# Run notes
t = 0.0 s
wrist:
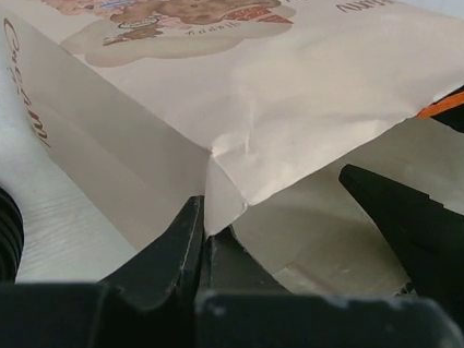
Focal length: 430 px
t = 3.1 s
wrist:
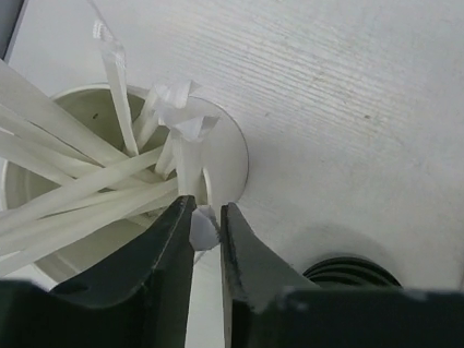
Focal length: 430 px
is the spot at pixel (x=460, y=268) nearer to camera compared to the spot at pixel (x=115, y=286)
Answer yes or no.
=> no
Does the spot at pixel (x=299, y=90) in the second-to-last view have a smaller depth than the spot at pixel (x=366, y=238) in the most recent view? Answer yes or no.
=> yes
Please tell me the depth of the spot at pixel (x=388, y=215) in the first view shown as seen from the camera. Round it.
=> 22cm
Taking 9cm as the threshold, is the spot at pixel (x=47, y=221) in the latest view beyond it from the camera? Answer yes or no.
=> yes
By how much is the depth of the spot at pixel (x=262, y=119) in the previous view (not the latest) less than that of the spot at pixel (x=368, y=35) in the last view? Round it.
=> 18cm
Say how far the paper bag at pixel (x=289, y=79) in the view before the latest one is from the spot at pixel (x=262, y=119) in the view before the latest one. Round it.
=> 3cm
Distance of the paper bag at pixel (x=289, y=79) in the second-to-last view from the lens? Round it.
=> 16cm
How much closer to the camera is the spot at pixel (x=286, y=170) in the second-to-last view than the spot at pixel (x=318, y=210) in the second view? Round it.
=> 22cm
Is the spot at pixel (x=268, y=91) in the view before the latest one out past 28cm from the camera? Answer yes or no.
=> no
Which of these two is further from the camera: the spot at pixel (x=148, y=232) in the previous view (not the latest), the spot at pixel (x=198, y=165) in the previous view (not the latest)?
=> the spot at pixel (x=148, y=232) in the previous view (not the latest)
